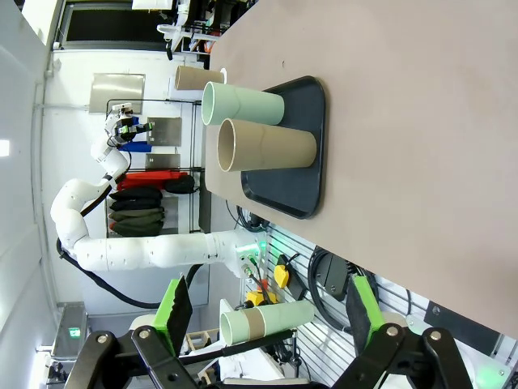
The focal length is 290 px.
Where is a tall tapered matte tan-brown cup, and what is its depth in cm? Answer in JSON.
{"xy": [248, 146], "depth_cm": 43.4}
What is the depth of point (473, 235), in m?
0.26
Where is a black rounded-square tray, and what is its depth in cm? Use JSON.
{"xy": [290, 190], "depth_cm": 58.8}
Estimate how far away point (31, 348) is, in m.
2.40
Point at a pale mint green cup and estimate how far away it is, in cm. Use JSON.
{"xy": [223, 101], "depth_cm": 52.0}
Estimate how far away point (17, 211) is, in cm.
273.2
